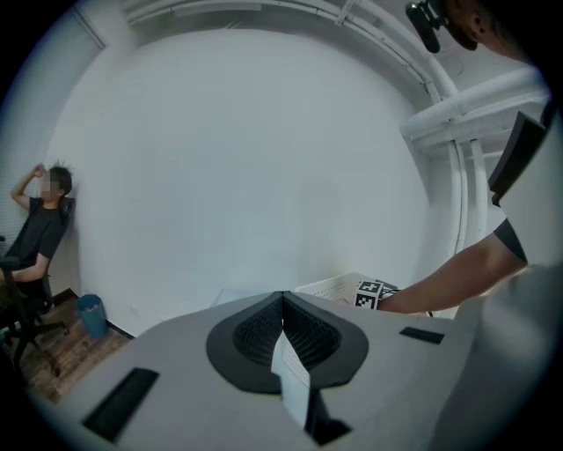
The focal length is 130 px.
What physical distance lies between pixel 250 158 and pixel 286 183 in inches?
7.66

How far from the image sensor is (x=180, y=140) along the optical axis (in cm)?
47.2

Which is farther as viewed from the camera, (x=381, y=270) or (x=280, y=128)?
(x=381, y=270)

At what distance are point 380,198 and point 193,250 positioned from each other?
3.406 feet

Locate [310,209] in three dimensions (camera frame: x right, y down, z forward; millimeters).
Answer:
(135, -80, 608)

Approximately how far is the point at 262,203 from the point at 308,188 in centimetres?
22.1

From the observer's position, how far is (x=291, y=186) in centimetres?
58.3

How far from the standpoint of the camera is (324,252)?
2.100 feet

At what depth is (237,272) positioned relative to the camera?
571 millimetres

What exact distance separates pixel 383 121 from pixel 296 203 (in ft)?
3.019

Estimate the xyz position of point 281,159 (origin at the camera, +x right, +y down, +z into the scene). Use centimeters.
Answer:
(-0.4, -30.1, 56.4)

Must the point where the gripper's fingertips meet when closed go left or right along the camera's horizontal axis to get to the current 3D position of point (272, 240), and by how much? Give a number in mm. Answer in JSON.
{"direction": "left", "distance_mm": 51}

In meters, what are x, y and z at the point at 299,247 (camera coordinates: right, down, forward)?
(0.082, 0.097, 0.614)

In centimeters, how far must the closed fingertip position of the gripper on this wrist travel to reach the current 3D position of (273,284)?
54.4

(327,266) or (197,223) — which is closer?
(197,223)

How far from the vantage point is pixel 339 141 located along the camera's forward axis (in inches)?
23.86

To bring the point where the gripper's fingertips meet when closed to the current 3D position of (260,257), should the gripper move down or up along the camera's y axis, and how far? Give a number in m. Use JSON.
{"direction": "down", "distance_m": 0.088}

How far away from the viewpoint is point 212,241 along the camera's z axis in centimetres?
54.1

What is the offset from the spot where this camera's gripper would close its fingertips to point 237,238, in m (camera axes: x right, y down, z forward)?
(-0.203, -0.002, 0.449)

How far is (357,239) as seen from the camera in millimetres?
672

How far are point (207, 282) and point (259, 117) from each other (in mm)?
821

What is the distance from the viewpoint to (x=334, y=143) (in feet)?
1.973

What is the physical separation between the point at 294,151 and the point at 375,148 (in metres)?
0.540

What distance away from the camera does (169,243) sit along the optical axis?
506 millimetres
